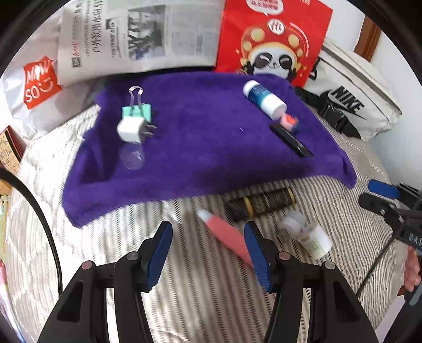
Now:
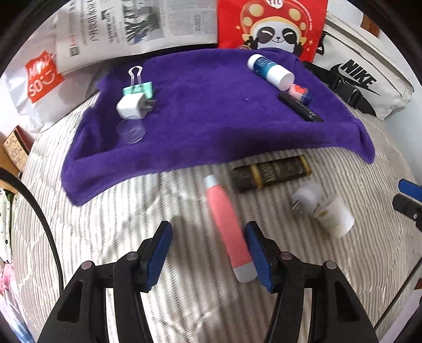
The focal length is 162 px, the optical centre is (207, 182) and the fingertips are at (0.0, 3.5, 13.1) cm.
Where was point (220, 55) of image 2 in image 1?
[218, 79]
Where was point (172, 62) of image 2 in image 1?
[172, 84]
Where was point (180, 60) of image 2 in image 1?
[179, 82]
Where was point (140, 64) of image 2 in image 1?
[141, 84]
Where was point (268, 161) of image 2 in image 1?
[259, 193]
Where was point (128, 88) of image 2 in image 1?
[127, 108]
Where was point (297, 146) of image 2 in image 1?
[285, 177]
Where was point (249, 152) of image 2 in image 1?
[242, 182]
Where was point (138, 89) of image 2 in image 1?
[137, 110]
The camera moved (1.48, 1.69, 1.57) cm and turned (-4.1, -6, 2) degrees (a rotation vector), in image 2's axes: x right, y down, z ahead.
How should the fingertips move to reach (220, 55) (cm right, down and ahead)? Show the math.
Match in image 1: (218, 79)
Lens distortion: too large to triangulate
Depth by eye ≈ 21.1 cm
Right of the camera ≈ 2.1 cm
Down from the camera ≈ -21.6 cm
From the fingertips = (right, down, depth) − fingertips = (2.1, -21.6, 21.1) − (0.0, 3.5, 13.1) = (2.1, -25.1, 8.0) cm
Between the fingers? no
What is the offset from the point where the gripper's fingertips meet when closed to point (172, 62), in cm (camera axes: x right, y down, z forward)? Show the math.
Match in image 1: (172, 84)
Lens distortion: too large to triangulate
Depth by eye ≈ 20.7 cm
Right of the camera ≈ -5.8 cm
Down from the camera ≈ -19.6 cm
From the fingertips = (right, down, depth) − fingertips = (-5.8, -19.6, 20.7) − (0.0, 3.5, 13.1) = (-5.8, -23.1, 7.6) cm
Between the fingers? no
